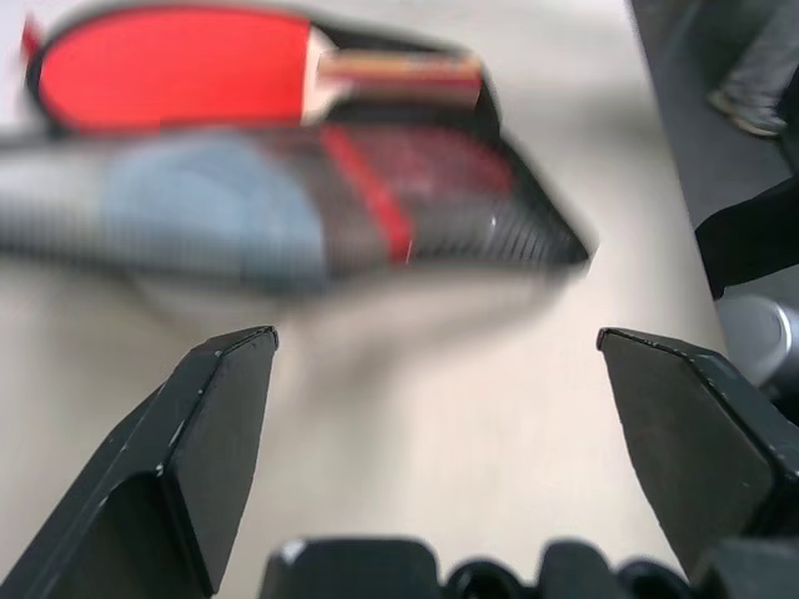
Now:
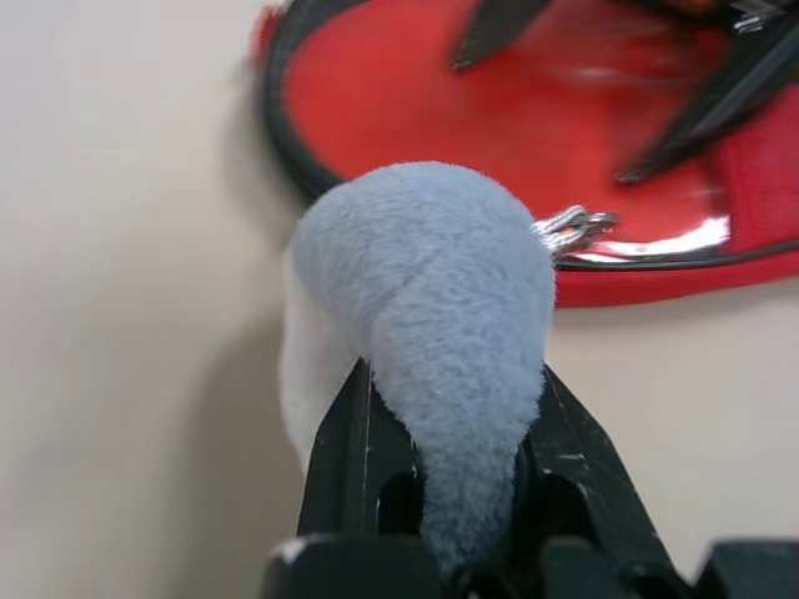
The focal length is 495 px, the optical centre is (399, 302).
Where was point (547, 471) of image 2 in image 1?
on the gripper
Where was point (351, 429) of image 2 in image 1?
on the gripper
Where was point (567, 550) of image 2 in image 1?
on the gripper
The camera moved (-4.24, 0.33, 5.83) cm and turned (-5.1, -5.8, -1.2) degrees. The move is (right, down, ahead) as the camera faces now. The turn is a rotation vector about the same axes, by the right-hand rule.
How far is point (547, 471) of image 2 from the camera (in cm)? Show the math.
In image 1: it moves with the camera, so can't triangulate
Depth by eye: about 5.9 cm
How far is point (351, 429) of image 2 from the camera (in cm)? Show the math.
In image 1: it moves with the camera, so can't triangulate
Depth by eye: about 6.3 cm
